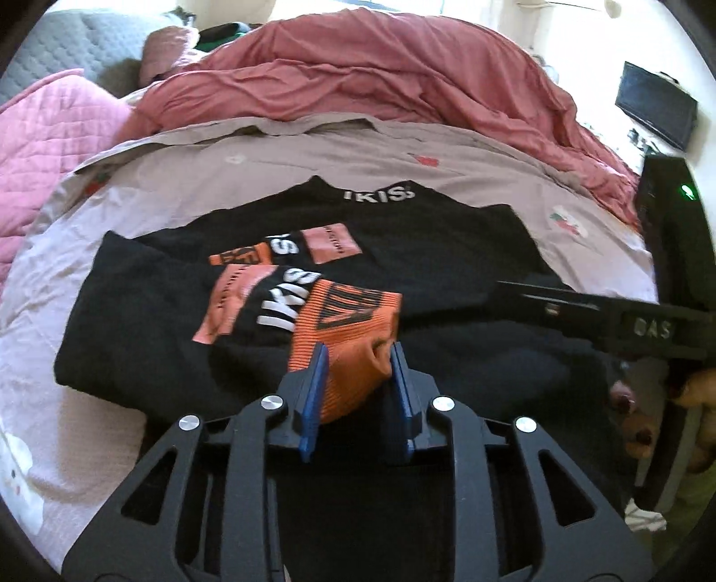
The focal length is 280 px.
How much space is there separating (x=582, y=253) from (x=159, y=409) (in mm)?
523

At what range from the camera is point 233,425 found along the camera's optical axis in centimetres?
6.7

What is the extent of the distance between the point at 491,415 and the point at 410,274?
13.1 cm

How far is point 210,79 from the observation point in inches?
15.84

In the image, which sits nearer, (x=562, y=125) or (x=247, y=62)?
(x=247, y=62)

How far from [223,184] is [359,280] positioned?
0.766 feet

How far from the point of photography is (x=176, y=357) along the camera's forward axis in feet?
0.429

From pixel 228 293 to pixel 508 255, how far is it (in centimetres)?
27.2

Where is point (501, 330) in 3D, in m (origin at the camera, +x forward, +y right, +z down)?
(0.191, 0.112, 0.034)

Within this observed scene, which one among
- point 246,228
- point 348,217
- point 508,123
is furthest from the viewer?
point 508,123

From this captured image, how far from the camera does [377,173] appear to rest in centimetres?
37.5

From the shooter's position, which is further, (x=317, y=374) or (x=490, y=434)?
(x=317, y=374)

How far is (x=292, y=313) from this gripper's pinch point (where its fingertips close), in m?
0.042

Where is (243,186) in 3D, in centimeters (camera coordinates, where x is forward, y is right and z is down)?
(30.9, -14.3, -12.5)

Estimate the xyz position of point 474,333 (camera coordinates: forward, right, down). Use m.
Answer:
(0.187, 0.085, 0.035)

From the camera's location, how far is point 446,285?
216mm

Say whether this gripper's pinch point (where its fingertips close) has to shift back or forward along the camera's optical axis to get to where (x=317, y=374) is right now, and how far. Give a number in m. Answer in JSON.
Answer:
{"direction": "back", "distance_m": 0.034}

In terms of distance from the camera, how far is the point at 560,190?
19.47 inches

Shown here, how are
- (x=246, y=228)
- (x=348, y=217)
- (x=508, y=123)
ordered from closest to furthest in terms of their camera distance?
1. (x=246, y=228)
2. (x=348, y=217)
3. (x=508, y=123)

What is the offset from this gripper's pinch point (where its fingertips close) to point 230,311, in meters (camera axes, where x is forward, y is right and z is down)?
(0.014, -0.072, -0.020)

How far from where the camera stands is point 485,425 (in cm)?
6.8

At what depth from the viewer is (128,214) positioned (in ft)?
0.806

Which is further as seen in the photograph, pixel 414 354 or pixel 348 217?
pixel 348 217

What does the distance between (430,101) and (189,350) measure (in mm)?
708

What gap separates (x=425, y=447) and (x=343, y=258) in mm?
181

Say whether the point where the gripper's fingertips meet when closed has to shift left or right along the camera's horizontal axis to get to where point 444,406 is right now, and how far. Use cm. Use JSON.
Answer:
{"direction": "right", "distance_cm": 2.6}

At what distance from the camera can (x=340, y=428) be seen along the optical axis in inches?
4.87
